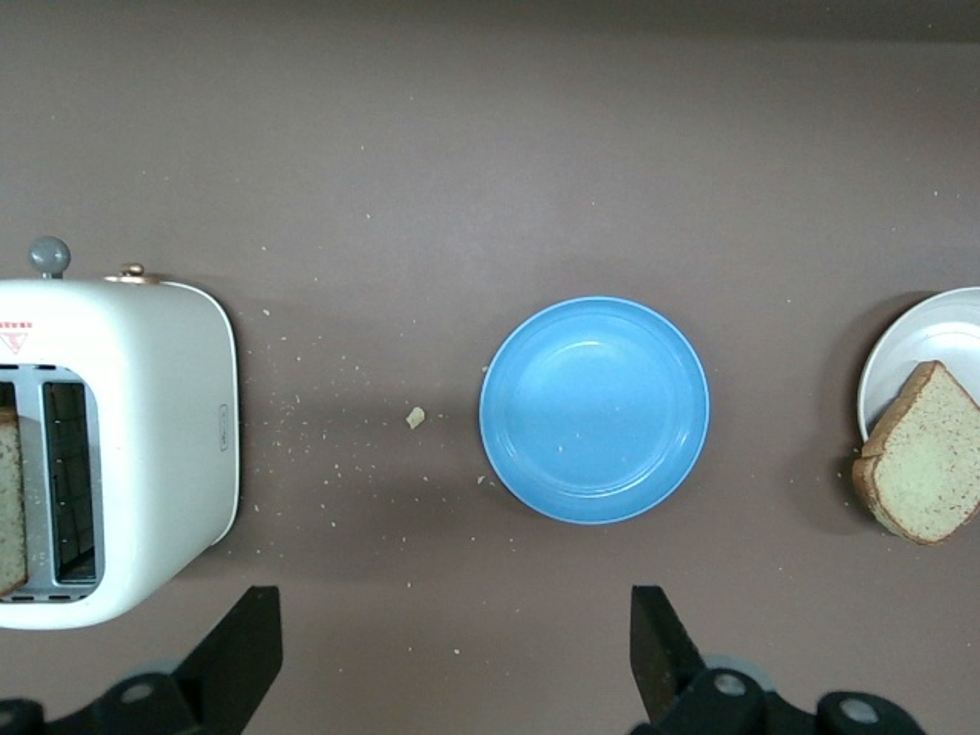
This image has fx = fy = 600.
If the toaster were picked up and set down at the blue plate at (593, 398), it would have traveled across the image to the right.
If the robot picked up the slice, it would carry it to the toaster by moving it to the left in the frame.
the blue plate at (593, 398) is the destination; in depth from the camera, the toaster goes farther
